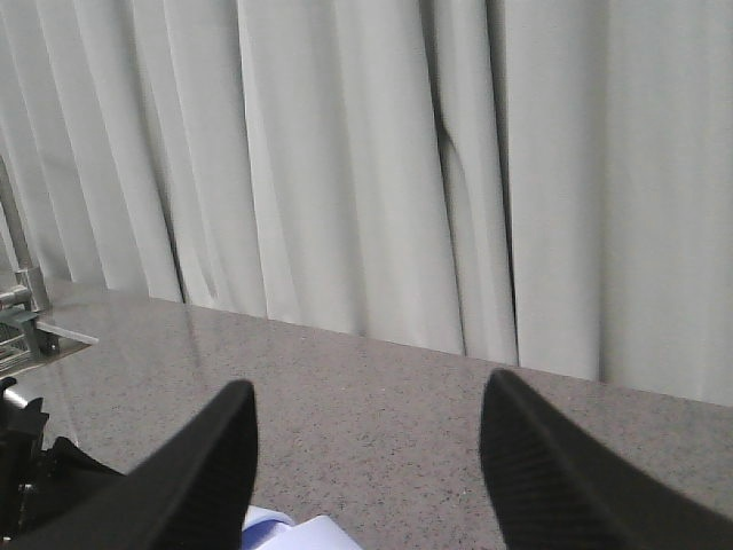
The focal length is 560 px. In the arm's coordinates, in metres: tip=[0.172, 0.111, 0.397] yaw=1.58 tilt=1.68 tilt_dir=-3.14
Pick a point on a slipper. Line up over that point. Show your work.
Slipper: pixel (305, 532)
Spot straight below the gripper: below the picture
Error right in the picture ≈ -0.047 m
Error up in the picture ≈ 0.128 m
Picture right, in the arm's axes = (cos(yaw), sin(yaw)) = (cos(1.58), sin(1.58)) = (-0.009, 1.000)
Picture up, in the arm's axes = (-sin(yaw), cos(yaw)) = (-1.000, -0.009)
Move = error right × picture right + error up × picture up = -0.047 × (-0.009, 1.000) + 0.128 × (-1.000, -0.009) = (-0.128, -0.048) m
New position = tip + move = (0.172, 0.111) + (-0.128, -0.048) = (0.044, 0.063) m
Length of the move = √((-0.128)² + (-0.048)²) = 0.137 m
Already lined up (within 0.02 m)? 0.137 ≥ 0.02, so no
